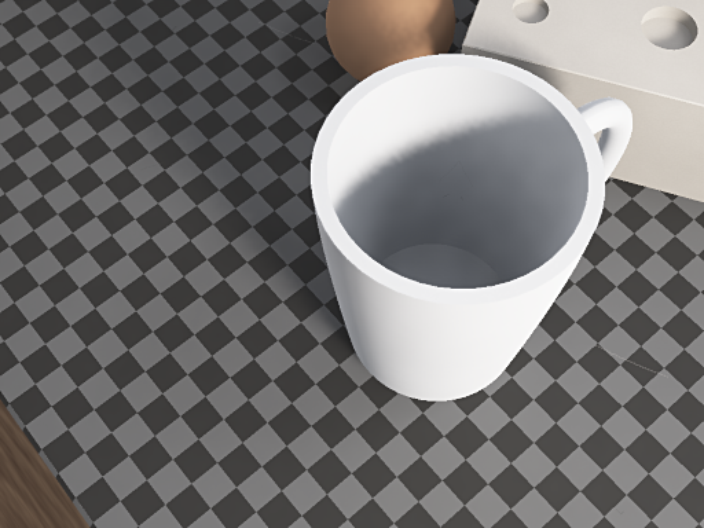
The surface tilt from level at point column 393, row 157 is 86 deg.
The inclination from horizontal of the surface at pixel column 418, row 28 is 50 deg.
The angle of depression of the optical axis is 64 deg.
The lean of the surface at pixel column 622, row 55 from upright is 90 deg.
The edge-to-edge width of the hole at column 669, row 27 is 2.2 cm.
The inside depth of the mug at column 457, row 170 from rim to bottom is 10.5 cm.
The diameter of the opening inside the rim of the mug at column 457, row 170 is 7.7 cm.
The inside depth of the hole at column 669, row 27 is 0.6 cm.
